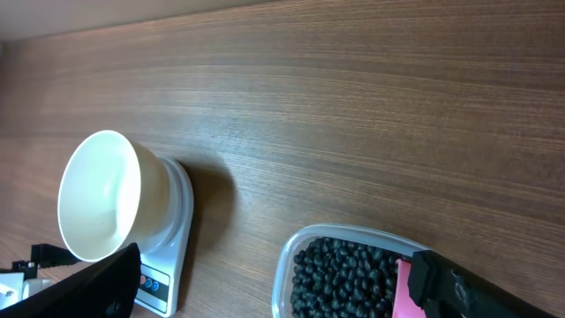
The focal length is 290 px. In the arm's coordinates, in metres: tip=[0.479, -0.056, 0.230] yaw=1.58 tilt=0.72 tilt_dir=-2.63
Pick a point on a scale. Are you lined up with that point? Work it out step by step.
Scale: pixel (163, 259)
Spot straight below the gripper: (357, 232)
Error right in the picture ~ -0.276 m
Error up in the picture ~ -0.047 m
Picture right, in the arm's axes = (cos(yaw), sin(yaw)) = (cos(1.58), sin(1.58)) = (-0.009, 1.000)
Picture up, in the arm's axes = (-sin(yaw), cos(yaw)) = (-1.000, -0.009)
Move = error right * picture right + error up * picture up = -0.276 * (-0.009, 1.000) + (-0.047) * (-1.000, -0.009) = (0.049, -0.276) m
Target = tip + move = (0.479, -0.056) + (0.049, -0.276) = (0.528, -0.332) m
Length of the move = sqrt(0.049**2 + (-0.276)**2) = 0.280 m
Lined up (within 0.02 m)? 0.280 >= 0.02, so no
